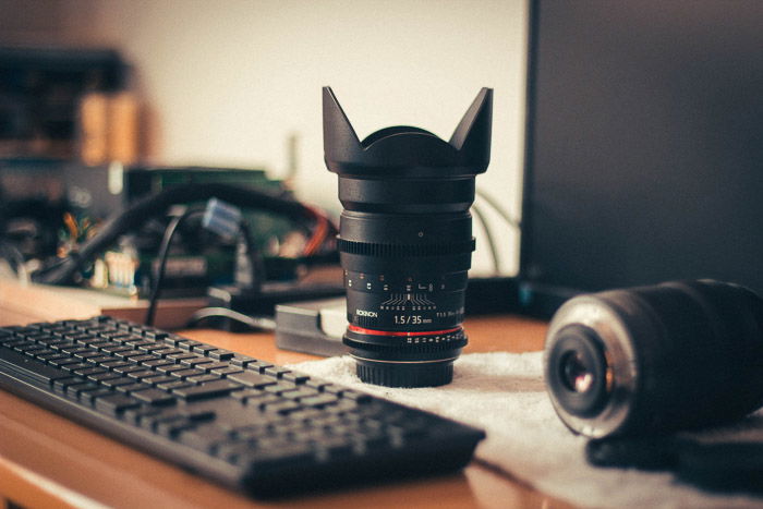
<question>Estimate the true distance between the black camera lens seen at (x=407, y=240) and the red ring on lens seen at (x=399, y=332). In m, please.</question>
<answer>0.057 m</answer>
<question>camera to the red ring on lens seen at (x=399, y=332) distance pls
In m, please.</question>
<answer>0.850 m</answer>
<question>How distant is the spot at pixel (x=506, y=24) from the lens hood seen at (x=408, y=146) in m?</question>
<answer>0.443 m</answer>
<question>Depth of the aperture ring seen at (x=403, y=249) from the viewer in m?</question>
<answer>0.845 m</answer>
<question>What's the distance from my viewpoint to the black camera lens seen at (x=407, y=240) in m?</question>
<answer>0.844 m</answer>
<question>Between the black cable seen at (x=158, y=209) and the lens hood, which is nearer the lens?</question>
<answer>the lens hood</answer>
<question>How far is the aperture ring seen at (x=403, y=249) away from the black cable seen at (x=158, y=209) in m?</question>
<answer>0.361 m</answer>
